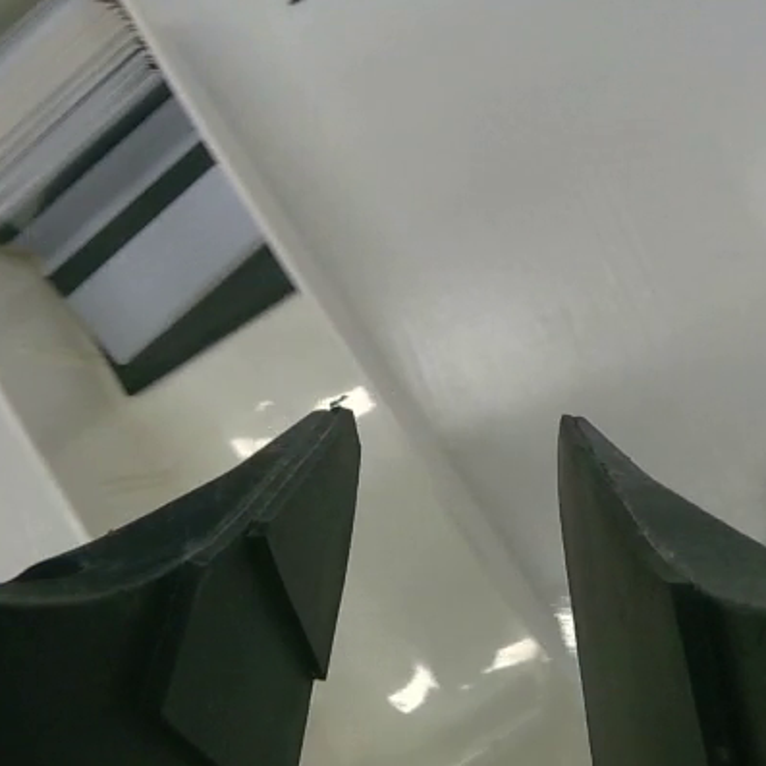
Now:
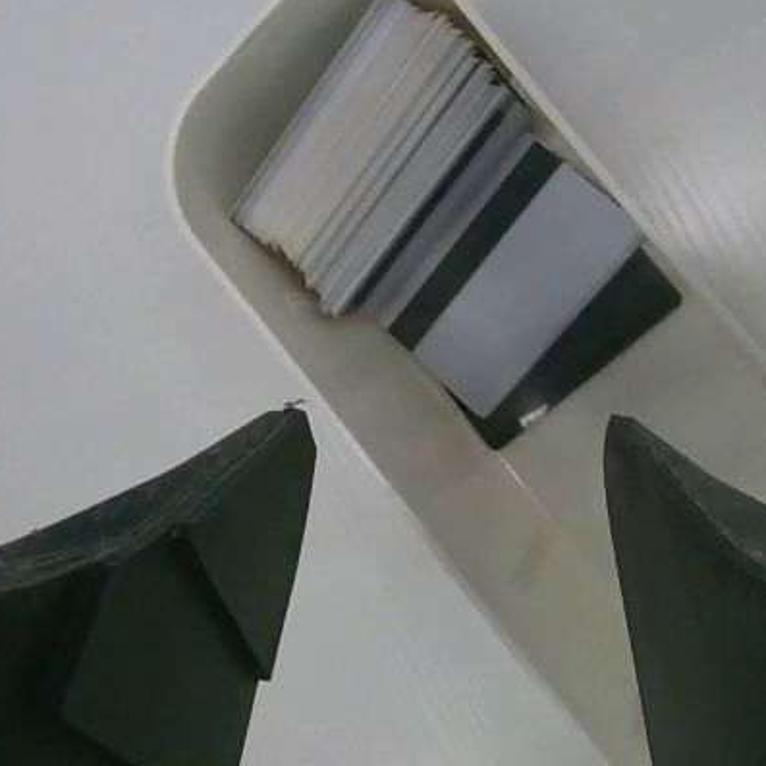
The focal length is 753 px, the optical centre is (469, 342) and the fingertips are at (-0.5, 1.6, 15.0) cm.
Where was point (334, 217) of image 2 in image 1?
out of view
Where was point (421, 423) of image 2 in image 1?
[62, 365]
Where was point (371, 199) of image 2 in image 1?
[29, 142]
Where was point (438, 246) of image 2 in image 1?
[102, 212]
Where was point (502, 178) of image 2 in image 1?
[168, 165]
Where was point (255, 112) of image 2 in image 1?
out of view
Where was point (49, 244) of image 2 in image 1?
out of view
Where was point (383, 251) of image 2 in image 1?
[34, 189]
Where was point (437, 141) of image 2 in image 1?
[95, 106]
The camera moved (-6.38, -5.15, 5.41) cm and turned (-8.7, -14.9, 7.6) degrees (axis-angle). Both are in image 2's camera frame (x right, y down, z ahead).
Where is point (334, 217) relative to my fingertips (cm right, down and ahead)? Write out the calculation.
Match in image 1: out of view, so can't triangulate
Depth: about 22.7 cm
Right of the camera = (x - centre x) * depth / focal length = (334 - 469) * 22.7 / 753 = -4.1 cm
Down from the camera = (y - centre y) * depth / focal length = (217 - 342) * 22.7 / 753 = -3.8 cm
Offset = (right, down, depth) - fingertips = (-4.1, -3.8, 22.7) - (-0.5, 1.6, 15.0) = (-3.6, -5.4, 7.7) cm
Would closing now pinch that exact spot? no
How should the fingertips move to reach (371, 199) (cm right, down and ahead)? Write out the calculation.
Match in image 1: (29, 142)
Lens distortion: small
With the camera's turn undone = (29, 142) rotated by (8.7, 14.9, -7.6) degrees = (221, 89)
Parallax in x = 221 - 371 = -150 px
Pixels from centre = 221 - 469 = -248 px
Depth = (focal length * move right - pixels from centre * move ahead) / parallax = (753 * (-6.38) - (-248) * 5.41) / (-150) = (-4804.14 - (-1341.68)) / (-150) = -3462.46 / (-150) = 23.1 cm
Right of the camera = (x - centre x) * depth / focal length = (371 - 469) * 23.1 / 753 = -3.0 cm
Down from the camera = (y - centre y) * depth / focal length = (199 - 342) * 23.1 / 753 = -4.4 cm
Offset = (right, down, depth) - fingertips = (-3.0, -4.4, 23.1) - (-0.5, 1.6, 15.0) = (-2.5, -6.0, 8.1) cm
Would closing now pinch that exact spot? no
